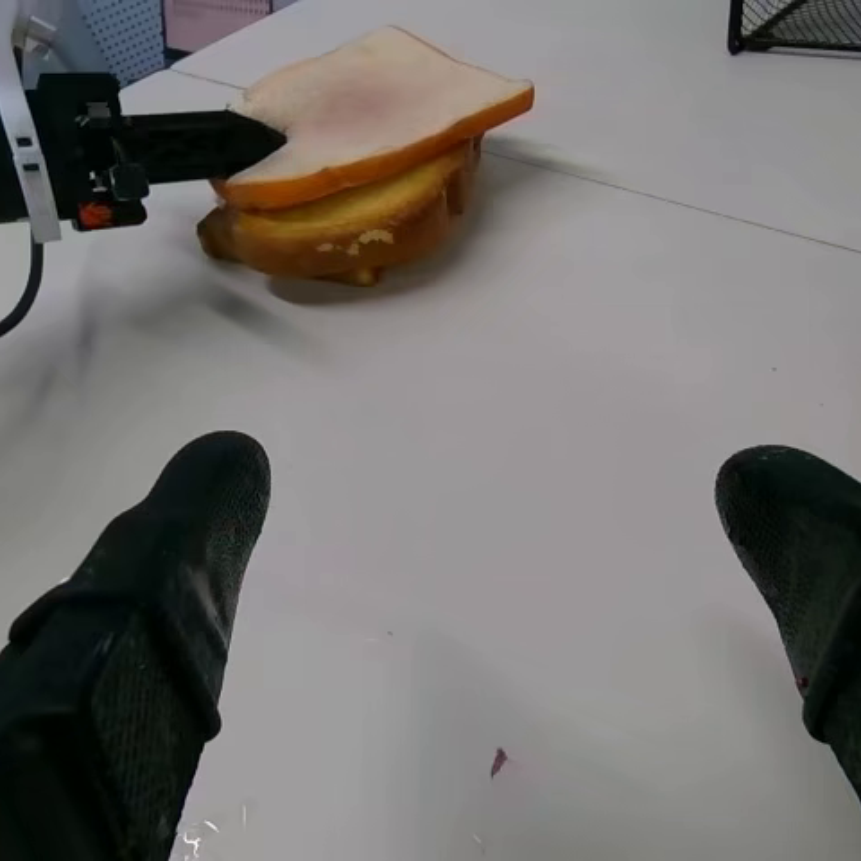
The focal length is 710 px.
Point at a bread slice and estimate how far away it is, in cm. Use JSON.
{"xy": [357, 232], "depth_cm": 27.7}
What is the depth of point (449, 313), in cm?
28.9
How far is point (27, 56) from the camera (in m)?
0.251
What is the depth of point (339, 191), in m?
0.288
